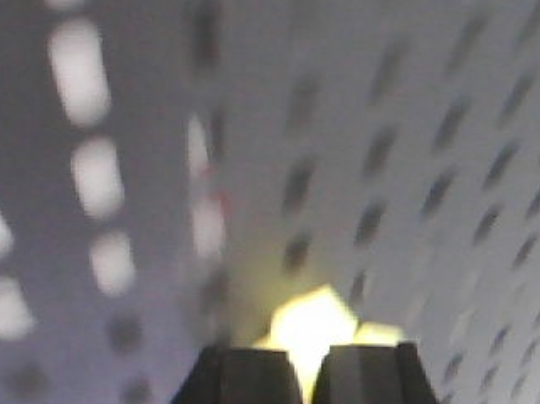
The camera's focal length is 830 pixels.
Query: Looking at this photo, what's the depth of pixel <22, 280>?
A: 6.9 centimeters
B: 12.7 centimeters
Result: B
Query: Checking: how far is pixel <0, 27> from my camera right now?
A: 5.5 centimeters
B: 10.4 centimeters
C: 1.5 centimeters
D: 2.9 centimeters
Result: B
Query: dist pixel <483, 273> to pixel <4, 201>?
A: 11.9 centimeters
B: 17.7 centimeters
Result: A
Query: Straight-line distance, pixel <0, 27> to pixel <22, 280>?
A: 17.1 centimeters
B: 8.3 centimeters
C: 35.3 centimeters
D: 4.0 centimeters
Result: D
Query: how far away is pixel <404, 71> from pixel <130, 364>
A: 14.6 centimeters
B: 62.4 centimeters
C: 7.1 centimeters
D: 30.2 centimeters
Result: C
Query: Is pixel <404, 71> in excess of 20 centimeters from the lens?
A: No
B: Yes
Result: A
Query: Tell me the distance from the viewpoint to pixel <232, 165>.
A: 19.2 centimeters
B: 27.1 centimeters
C: 13.6 centimeters
D: 9.6 centimeters
Result: C
